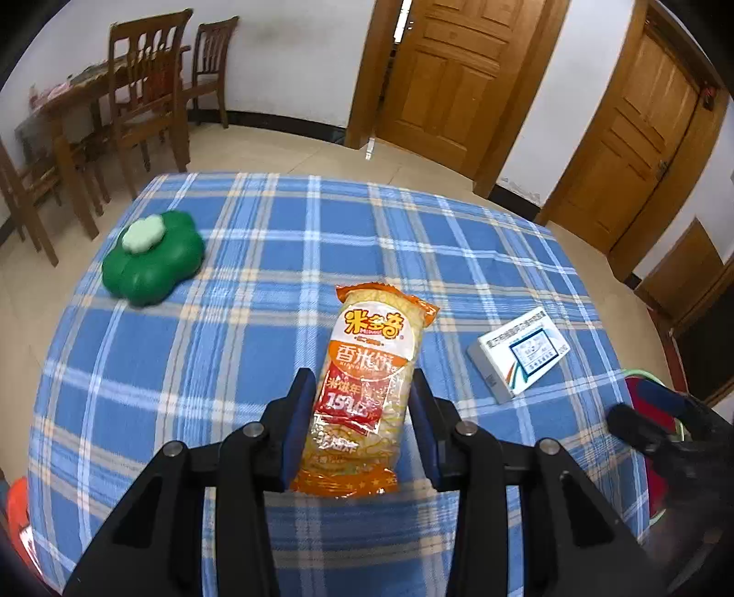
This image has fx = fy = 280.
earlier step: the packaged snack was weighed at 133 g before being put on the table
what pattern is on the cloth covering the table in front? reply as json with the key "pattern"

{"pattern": "plaid"}

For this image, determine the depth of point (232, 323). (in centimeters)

~17.5 centimetres.

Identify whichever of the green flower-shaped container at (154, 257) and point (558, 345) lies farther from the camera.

Point (558, 345).

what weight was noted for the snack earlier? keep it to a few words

133 g

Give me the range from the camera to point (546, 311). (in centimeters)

~24.1 centimetres.

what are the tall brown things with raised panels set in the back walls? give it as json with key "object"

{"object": "wooden doors"}

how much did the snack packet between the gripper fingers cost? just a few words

can't tell from the photo

